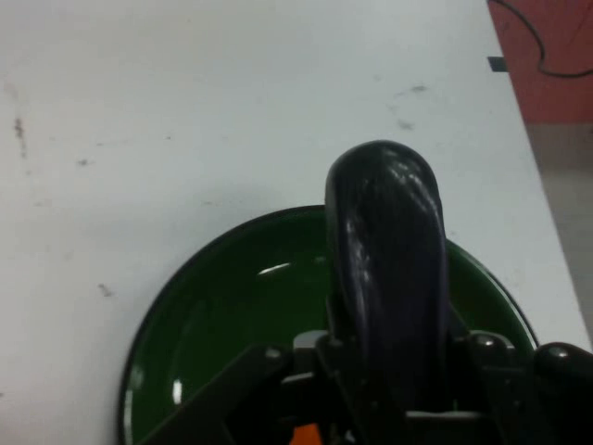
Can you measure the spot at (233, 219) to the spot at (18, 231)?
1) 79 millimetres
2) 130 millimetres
2
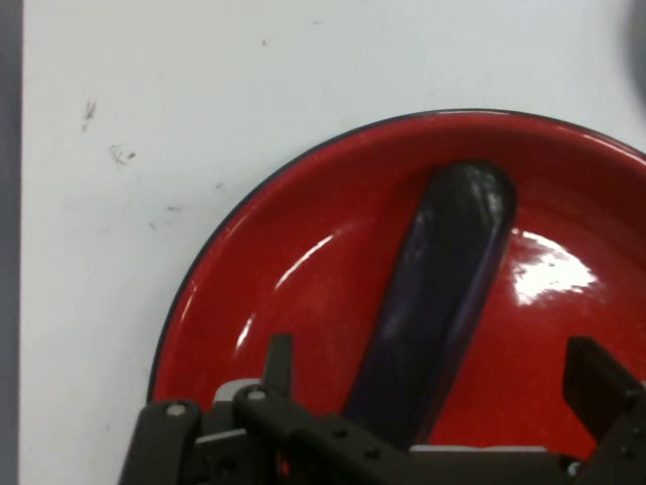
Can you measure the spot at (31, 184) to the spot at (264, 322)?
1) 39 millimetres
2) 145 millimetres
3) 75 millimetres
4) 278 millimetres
2
